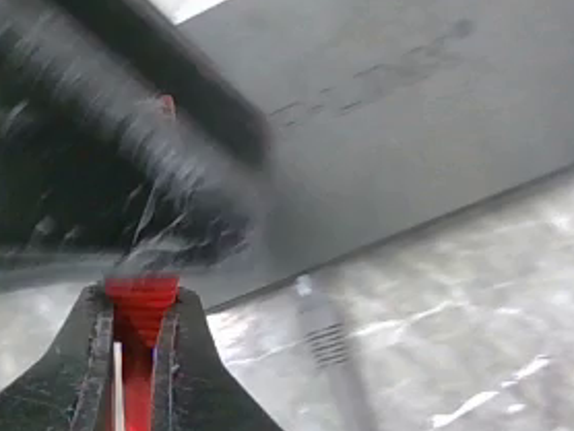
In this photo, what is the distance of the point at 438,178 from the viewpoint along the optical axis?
270 mm

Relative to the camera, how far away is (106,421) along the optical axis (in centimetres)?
8.9

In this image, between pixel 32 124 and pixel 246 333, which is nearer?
pixel 32 124

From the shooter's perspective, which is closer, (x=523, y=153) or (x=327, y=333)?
(x=523, y=153)

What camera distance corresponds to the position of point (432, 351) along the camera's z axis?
11.48 inches

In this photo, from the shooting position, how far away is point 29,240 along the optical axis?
3.71 inches

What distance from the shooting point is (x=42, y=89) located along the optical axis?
0.273 ft

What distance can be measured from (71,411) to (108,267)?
19 mm

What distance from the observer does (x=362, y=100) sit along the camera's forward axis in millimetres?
275

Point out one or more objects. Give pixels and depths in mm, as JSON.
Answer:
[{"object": "red plug", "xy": [143, 312], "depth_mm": 128}]

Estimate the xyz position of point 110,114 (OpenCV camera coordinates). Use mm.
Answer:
(-20, -11, 88)

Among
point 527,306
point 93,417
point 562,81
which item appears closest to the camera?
point 93,417

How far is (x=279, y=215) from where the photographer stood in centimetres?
27.8

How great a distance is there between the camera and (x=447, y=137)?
0.885 feet

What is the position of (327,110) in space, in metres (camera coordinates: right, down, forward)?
(0.013, -0.035, 0.277)

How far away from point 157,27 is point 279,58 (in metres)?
0.153

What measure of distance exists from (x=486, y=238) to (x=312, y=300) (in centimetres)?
6.3

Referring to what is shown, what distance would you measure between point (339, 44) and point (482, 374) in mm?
122
